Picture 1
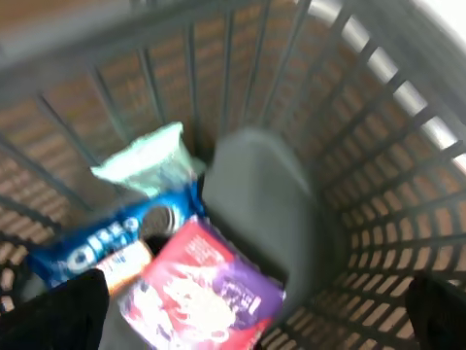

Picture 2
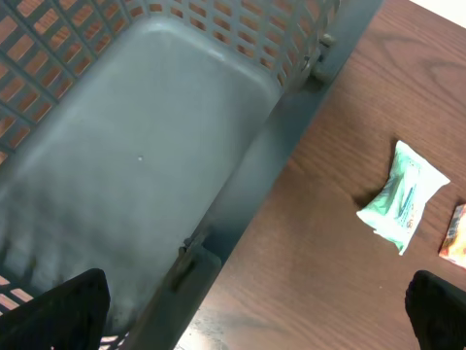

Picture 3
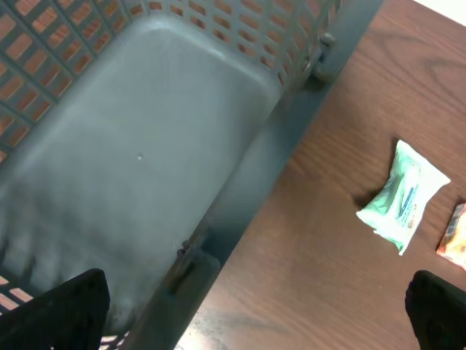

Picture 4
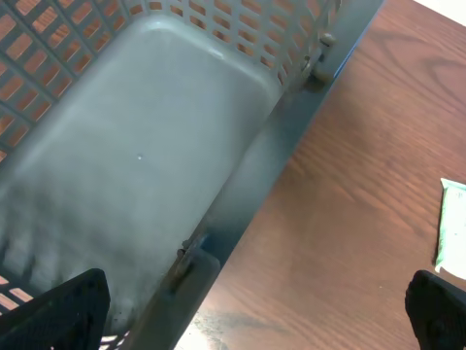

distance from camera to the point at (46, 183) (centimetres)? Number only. 40
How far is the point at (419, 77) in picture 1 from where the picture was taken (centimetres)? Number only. 23
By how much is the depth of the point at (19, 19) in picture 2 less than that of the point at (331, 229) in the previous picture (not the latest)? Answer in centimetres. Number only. 10
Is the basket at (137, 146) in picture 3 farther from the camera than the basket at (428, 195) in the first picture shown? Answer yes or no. Yes.
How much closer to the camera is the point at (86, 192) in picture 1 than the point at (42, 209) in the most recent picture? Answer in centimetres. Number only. 6
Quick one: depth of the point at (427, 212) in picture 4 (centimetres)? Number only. 40
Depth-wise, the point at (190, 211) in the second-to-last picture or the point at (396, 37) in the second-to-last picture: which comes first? point at (190, 211) in the second-to-last picture
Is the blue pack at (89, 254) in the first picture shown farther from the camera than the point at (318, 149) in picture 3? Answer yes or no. No.
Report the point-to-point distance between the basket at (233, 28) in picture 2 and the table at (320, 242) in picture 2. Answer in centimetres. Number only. 29
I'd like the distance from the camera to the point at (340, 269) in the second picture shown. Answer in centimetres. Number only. 39
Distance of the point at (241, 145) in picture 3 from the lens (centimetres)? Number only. 40
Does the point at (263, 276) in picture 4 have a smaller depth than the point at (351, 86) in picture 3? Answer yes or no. Yes.
